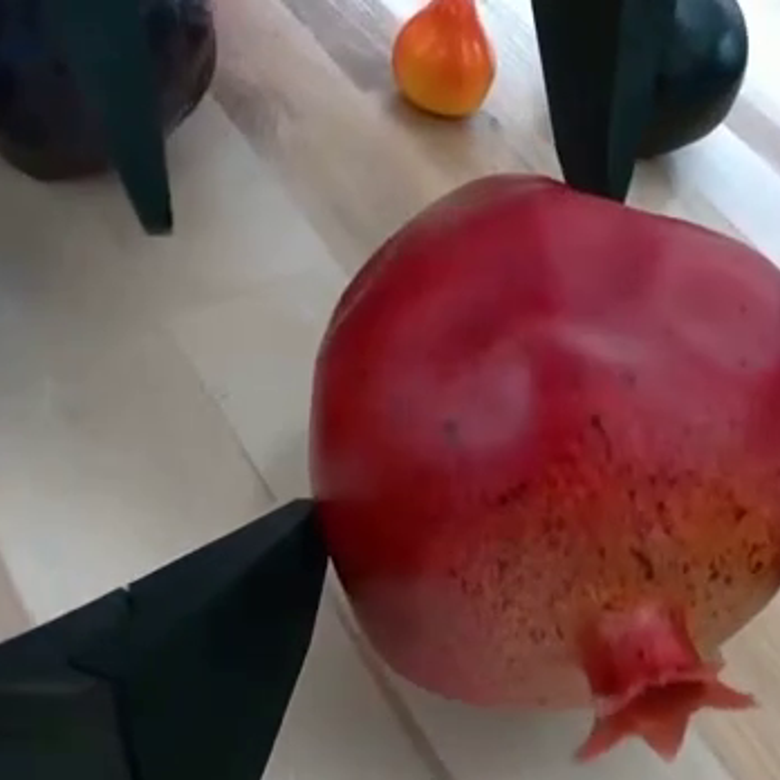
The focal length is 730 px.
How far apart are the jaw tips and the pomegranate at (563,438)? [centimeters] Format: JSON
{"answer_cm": 3.4}
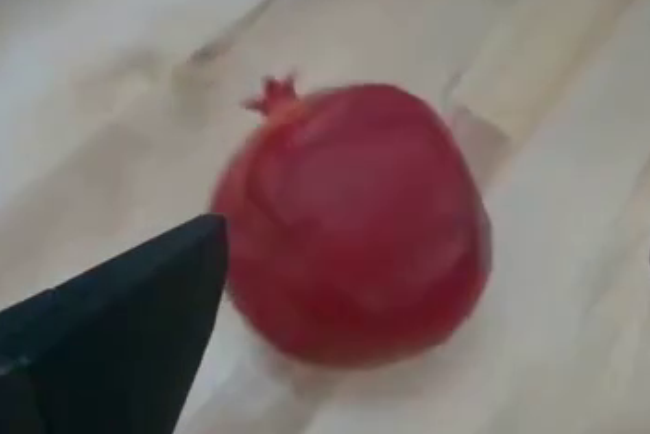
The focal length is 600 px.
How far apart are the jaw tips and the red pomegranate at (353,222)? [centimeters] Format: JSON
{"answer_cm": 6.2}
